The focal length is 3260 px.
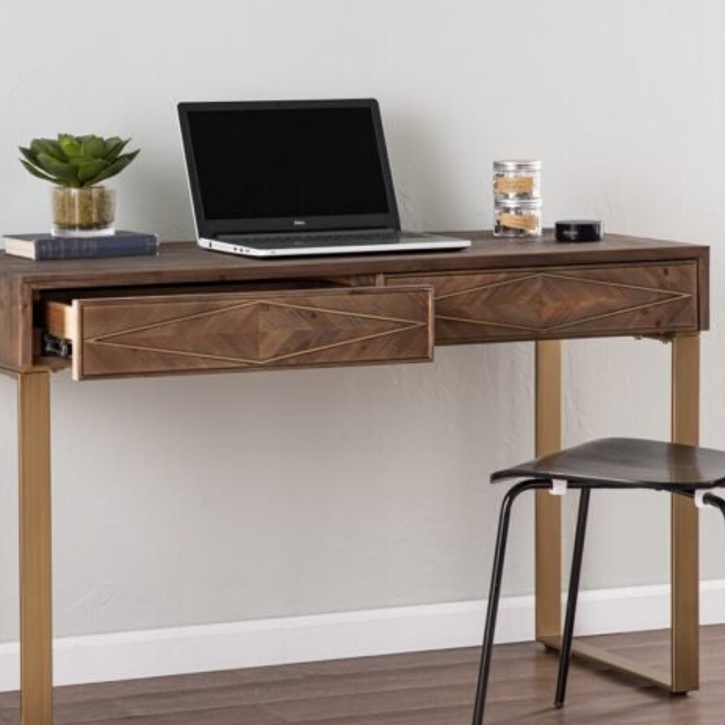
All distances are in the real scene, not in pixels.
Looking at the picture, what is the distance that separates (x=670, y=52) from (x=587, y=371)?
59cm

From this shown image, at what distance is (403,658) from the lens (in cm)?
562

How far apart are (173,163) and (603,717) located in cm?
115

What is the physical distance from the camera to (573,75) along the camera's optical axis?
18.9ft

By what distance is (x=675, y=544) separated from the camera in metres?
5.25

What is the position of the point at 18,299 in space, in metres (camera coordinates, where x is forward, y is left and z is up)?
(4.45, 0.47, 0.09)

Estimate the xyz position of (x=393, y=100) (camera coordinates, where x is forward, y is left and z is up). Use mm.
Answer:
(5558, -53, 445)

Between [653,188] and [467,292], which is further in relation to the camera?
[653,188]

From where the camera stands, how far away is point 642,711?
5.07 m

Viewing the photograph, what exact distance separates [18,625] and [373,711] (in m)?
0.62

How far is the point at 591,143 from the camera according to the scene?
5793 mm

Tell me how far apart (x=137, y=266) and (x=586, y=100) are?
1396 millimetres

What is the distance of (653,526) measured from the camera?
6003 millimetres

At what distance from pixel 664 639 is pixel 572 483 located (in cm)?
131

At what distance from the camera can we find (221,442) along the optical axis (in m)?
5.45

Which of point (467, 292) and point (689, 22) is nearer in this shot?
point (467, 292)

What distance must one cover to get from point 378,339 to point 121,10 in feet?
2.99

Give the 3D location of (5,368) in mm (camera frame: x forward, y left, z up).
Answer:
(4577, 501, -9)

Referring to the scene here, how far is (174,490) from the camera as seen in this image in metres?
5.42

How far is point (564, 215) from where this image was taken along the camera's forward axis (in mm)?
5767
